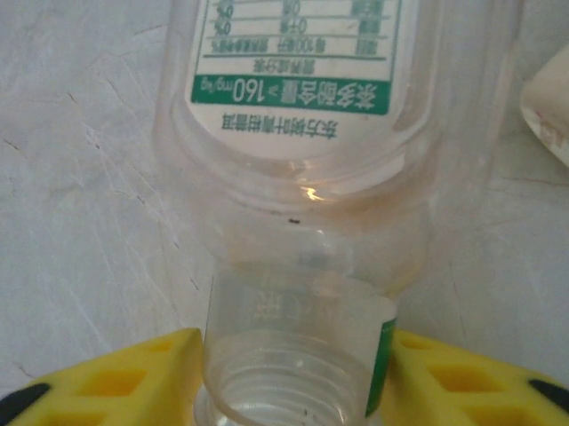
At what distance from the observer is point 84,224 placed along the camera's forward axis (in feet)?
0.466

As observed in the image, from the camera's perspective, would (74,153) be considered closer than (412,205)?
No

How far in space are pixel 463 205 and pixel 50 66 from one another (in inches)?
6.82

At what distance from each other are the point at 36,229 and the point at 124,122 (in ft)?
0.215

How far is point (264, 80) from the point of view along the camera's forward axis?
0.067 meters

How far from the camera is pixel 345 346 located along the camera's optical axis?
0.071m

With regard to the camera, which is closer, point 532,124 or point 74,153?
point 532,124

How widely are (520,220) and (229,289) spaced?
0.073 meters

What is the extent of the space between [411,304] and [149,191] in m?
0.097

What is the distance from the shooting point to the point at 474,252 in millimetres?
90

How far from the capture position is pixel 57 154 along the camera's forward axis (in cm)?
14.9

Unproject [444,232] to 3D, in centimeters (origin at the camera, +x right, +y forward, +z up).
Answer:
(4.3, 9.2, -0.5)

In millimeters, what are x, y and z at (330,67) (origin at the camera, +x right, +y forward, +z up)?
(9, 65, 27)

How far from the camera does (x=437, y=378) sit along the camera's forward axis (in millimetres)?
68

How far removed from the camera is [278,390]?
0.242 feet

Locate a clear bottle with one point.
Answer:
[292, 177]

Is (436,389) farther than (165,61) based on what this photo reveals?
No

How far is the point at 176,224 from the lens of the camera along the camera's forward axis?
0.409 ft
